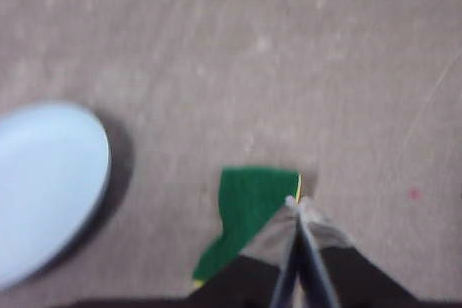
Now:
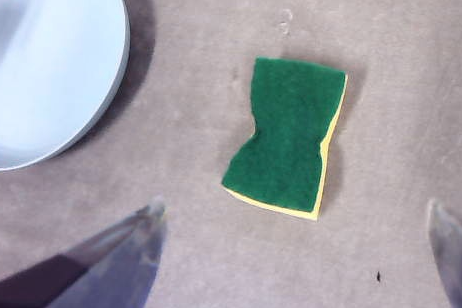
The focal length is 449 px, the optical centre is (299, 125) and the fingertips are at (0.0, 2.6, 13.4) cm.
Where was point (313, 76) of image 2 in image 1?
[272, 177]
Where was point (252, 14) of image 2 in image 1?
[219, 143]
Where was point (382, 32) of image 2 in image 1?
[328, 145]
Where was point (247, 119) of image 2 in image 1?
[215, 224]
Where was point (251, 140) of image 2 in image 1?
[219, 239]
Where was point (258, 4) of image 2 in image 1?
[224, 134]
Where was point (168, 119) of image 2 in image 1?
[142, 235]
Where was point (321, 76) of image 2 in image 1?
[279, 176]
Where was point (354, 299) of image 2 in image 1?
out of view
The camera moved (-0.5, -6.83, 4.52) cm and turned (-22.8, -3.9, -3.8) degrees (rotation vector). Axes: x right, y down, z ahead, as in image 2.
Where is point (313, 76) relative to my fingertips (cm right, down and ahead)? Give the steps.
Match in image 1: (272, 177)
Lens distortion: small
With the camera's turn undone = (272, 177) rotated by (22.8, 3.9, 3.8) degrees = (305, -6)
Parallax in y = -6 - 76 = -82 px
Pixels from centre = -6 - 125 = -131 px
Depth = (focal length * move down - pixels from centre * move ahead) / parallax = (449 * (-6.83) - (-131) * 4.52) / (-82) = (-3066.67 - (-592.12)) / (-82) = -2474.55 / (-82) = 30.2 cm
Right of the camera = (x - centre x) * depth / focal length = (313 - 299) * 30.2 / 449 = 0.9 cm
Down from the camera = (y - centre y) * depth / focal length = (76 - 125) * 30.2 / 449 = -3.3 cm
From the fingertips = (right, down, depth) - fingertips = (0.9, -3.3, 30.2) - (0.0, 2.6, 13.4) = (0.9, -5.9, 16.8) cm
Between the fingers? no
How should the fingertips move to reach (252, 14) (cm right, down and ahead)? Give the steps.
Match in image 1: (219, 143)
Lens distortion: small
With the camera's turn undone = (219, 143) rotated by (22.8, 3.9, 3.8) degrees = (251, -47)
Parallax in y = -47 - 14 = -61 px
Pixels from centre = -47 - 125 = -172 px
Depth = (focal length * move down - pixels from centre * move ahead) / parallax = (449 * (-6.83) - (-172) * 4.52) / (-61) = (-3066.67 - (-777.44)) / (-61) = -2289.23 / (-61) = 37.5 cm
Right of the camera = (x - centre x) * depth / focal length = (252 - 299) * 37.5 / 449 = -3.9 cm
Down from the camera = (y - centre y) * depth / focal length = (14 - 125) * 37.5 / 449 = -9.3 cm
From the fingertips = (right, down, depth) - fingertips = (-3.9, -9.3, 37.5) - (0.0, 2.6, 13.4) = (-3.9, -11.9, 24.1) cm
Between the fingers? no
